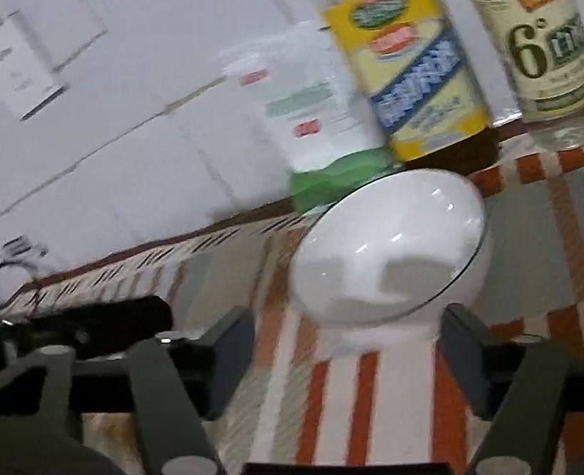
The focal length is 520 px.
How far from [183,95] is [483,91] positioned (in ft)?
0.856

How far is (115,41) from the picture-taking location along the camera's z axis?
1.430 feet

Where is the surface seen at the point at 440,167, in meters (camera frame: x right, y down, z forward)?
(0.109, -0.051, 0.379)

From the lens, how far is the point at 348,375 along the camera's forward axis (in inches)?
12.43

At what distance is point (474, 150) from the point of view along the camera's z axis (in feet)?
1.216

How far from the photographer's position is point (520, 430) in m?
0.065

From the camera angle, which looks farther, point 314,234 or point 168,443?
point 314,234

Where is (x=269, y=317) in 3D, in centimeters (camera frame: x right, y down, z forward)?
(-1.7, 6.0, 39.5)

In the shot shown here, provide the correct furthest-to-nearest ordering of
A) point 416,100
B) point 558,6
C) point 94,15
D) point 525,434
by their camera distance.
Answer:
point 94,15 → point 416,100 → point 558,6 → point 525,434

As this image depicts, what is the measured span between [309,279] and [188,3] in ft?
0.811

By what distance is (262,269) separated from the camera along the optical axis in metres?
0.445

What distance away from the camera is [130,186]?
0.556 meters

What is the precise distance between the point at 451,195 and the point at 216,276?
0.814ft

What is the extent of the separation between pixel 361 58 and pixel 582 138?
16.7 centimetres

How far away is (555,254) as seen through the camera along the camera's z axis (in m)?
0.289

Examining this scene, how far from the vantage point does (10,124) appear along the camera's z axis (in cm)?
53.0

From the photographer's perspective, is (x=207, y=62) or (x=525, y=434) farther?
(x=207, y=62)

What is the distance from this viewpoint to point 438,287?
33.4cm

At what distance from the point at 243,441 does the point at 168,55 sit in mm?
318

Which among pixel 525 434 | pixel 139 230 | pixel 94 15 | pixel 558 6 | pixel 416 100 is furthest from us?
pixel 139 230

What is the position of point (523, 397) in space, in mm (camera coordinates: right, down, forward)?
(34, 25, 73)

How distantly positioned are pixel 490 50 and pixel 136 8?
11.48 inches
